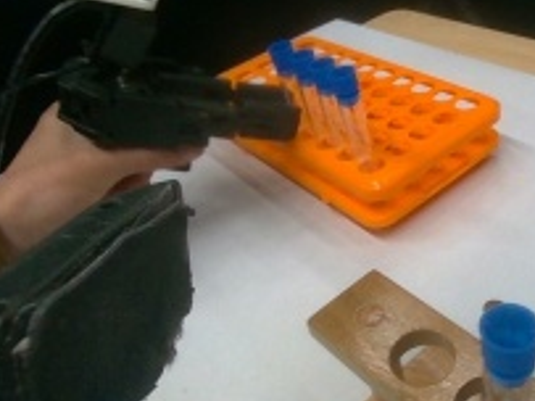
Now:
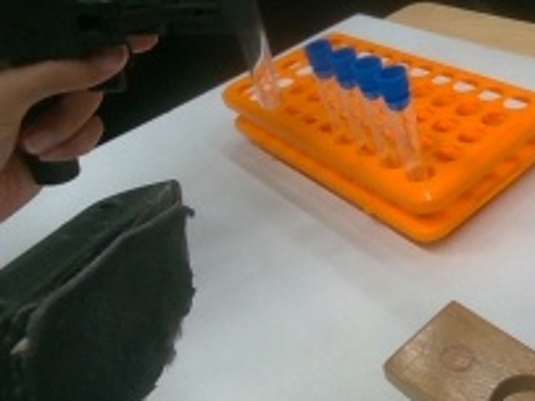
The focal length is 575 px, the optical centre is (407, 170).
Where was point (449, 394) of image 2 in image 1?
[358, 343]
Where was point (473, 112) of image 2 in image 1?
[426, 111]
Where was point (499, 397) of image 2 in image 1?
[402, 347]
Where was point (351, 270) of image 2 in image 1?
[307, 254]
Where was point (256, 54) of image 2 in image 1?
moved
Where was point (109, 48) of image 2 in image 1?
moved
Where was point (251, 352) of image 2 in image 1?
[209, 324]
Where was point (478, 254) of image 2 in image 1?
[423, 241]
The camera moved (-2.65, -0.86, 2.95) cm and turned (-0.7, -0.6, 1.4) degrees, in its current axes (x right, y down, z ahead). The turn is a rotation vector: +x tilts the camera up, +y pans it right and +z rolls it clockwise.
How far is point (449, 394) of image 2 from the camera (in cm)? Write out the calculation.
In image 1: (358, 343)
Lens distortion: small
Corrected for the turn = (358, 343) rotated by (0.7, 0.6, -1.4) degrees = (368, 336)
Disparity in x = 368 − 449 = -81 px
Pixels from centre = 368 − 407 = -39 px
Depth = (focal length × move right − pixels from centre × move ahead) ÷ disparity = (575 × (-2.65) − (-39) × 2.95) ÷ (-81) = (-1523.75 − (-115.05)) ÷ (-81) = -1408.7 ÷ (-81) = 17.4 cm
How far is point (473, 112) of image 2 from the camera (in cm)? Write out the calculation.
In image 1: (426, 111)
Lens distortion: small
Corrected for the turn = (426, 111) rotated by (0.7, 0.6, -1.4) degrees = (431, 103)
Disparity in x = 431 − 473 = -42 px
Pixels from centre = 431 − 407 = 24 px
Depth = (focal length × move right − pixels from centre × move ahead) ÷ disparity = (575 × (-2.65) − 24 × 2.95) ÷ (-42) = (-1523.75 − 70.8) ÷ (-42) = -1594.55 ÷ (-42) = 38.0 cm
